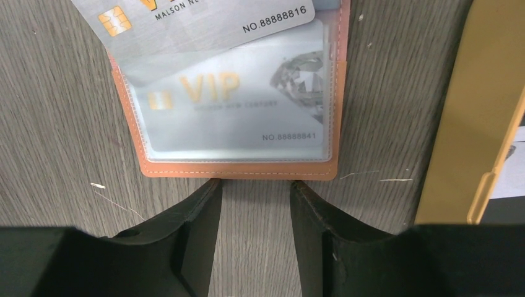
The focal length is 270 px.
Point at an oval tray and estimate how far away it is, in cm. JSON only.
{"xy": [471, 124], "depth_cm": 9.8}
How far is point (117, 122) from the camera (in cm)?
13.7
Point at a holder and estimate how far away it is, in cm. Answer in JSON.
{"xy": [238, 169], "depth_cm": 13.5}
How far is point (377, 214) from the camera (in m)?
0.157
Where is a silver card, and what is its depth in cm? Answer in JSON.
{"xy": [235, 105], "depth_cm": 11.9}
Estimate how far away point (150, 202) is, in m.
0.163
